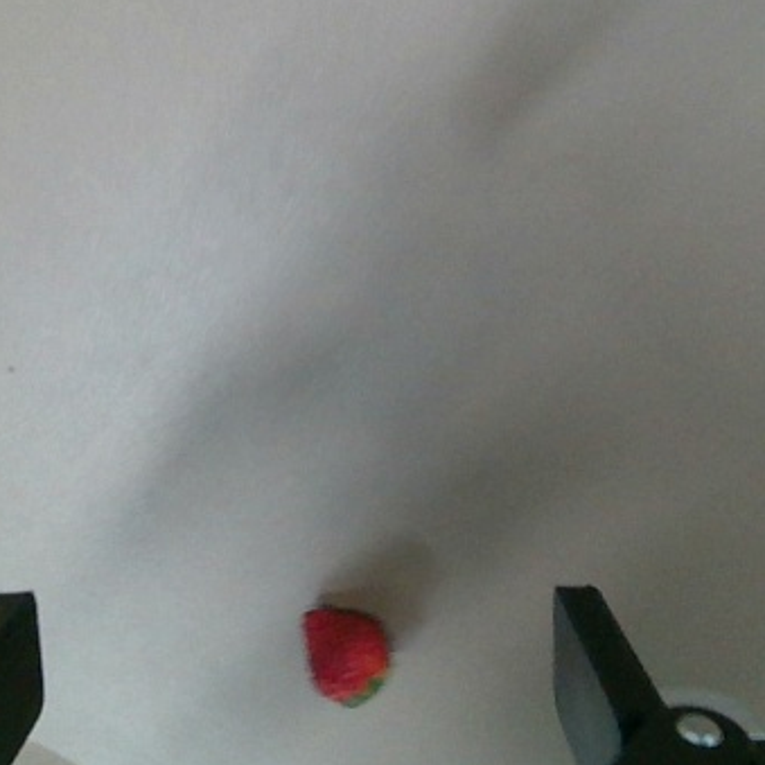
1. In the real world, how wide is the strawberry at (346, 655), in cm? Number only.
3.3
